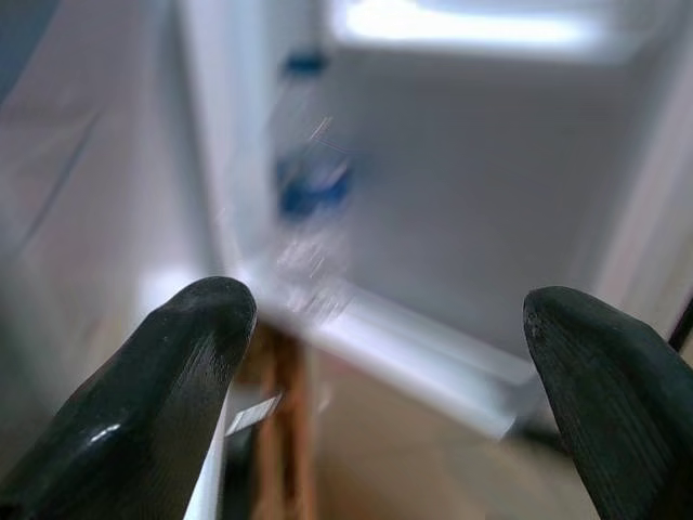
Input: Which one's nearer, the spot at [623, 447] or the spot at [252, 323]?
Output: the spot at [623, 447]
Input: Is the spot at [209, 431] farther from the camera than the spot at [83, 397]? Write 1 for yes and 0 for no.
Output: 1
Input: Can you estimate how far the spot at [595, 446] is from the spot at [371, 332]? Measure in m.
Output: 0.316 m
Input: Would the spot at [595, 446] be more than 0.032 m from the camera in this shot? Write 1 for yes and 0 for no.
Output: 1
